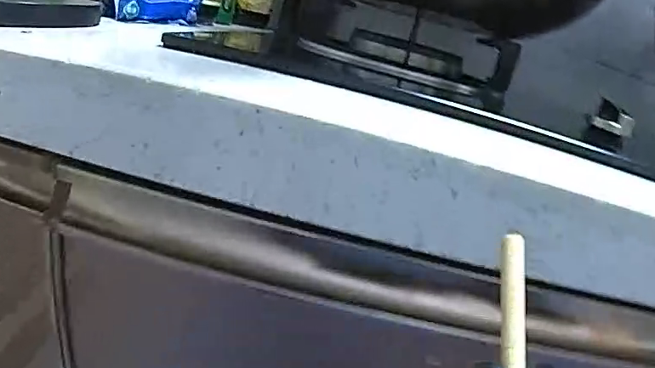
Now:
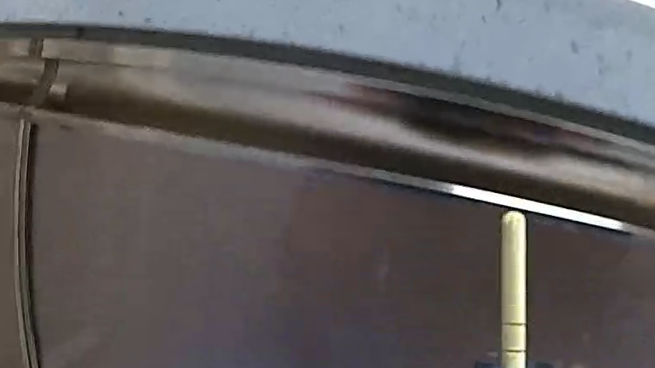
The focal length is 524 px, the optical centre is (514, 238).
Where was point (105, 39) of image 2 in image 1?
[118, 175]
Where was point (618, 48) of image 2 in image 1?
[547, 229]
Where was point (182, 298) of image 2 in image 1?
out of view
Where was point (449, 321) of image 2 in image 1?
out of view
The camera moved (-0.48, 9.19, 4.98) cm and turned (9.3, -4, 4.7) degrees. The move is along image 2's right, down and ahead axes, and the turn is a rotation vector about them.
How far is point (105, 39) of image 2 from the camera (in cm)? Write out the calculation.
In image 1: (118, 175)
Lens distortion: too large to triangulate
Depth ≈ 14.2 cm
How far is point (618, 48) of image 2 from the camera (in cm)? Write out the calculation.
In image 1: (547, 229)
Lens distortion: too large to triangulate
Depth ≈ 16.2 cm
